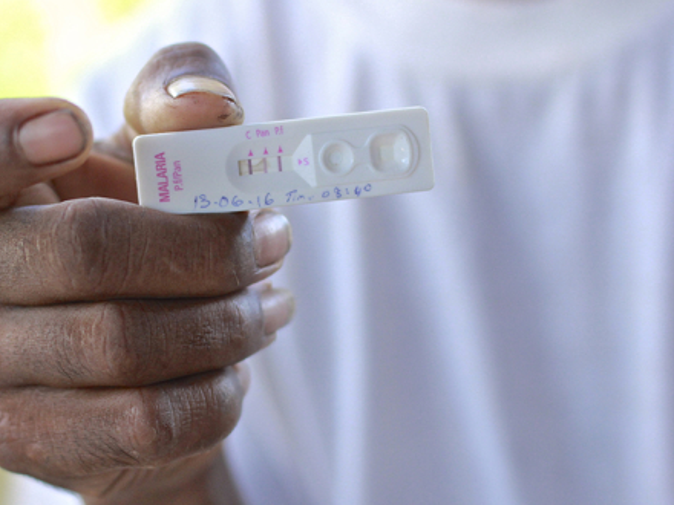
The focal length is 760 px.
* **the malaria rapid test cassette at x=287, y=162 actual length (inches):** 2.7
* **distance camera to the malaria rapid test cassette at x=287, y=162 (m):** 0.178
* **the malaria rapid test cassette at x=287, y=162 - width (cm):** 1.9
